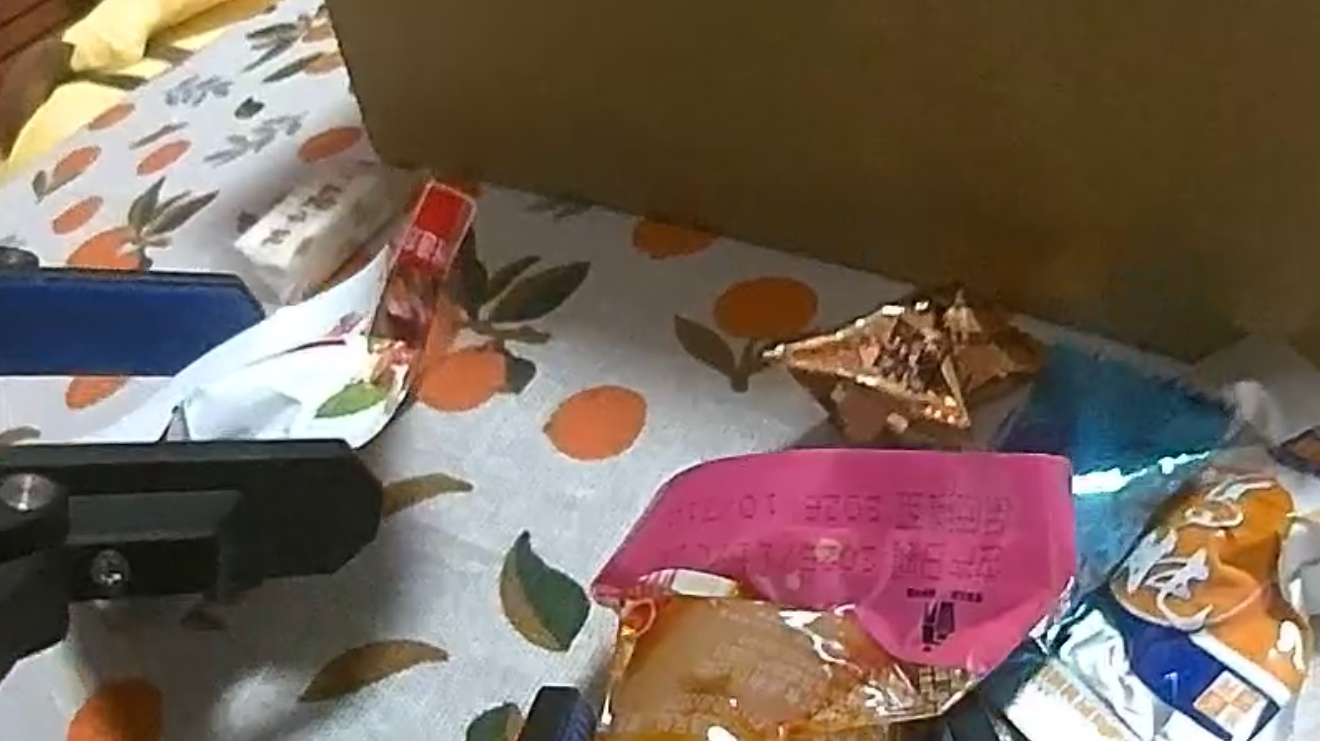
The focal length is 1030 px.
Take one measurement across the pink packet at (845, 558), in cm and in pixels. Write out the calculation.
Physical size ≈ 5.5 cm
Opposite edges: (617, 550), (1072, 567)
Apparent size = √((1072 − 617)² + (567 − 550)²) = 455 px
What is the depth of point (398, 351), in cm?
14.3
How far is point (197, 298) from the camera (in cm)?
16.1
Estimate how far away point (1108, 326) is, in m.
0.19
